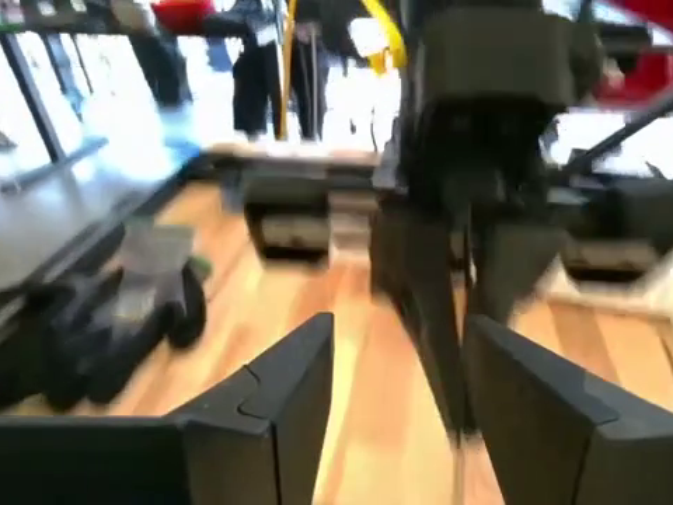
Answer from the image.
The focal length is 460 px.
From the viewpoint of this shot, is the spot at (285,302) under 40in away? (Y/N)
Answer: Y
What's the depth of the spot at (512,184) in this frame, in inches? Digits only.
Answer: 7.1
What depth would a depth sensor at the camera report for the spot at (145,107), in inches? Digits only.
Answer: 146.2
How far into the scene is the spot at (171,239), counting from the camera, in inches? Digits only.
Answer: 20.6
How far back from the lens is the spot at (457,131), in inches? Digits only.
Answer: 6.5
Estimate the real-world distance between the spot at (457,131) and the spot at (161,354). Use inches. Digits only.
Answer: 14.2
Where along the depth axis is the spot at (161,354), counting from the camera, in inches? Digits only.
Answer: 16.7
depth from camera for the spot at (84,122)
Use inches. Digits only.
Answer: 148.0
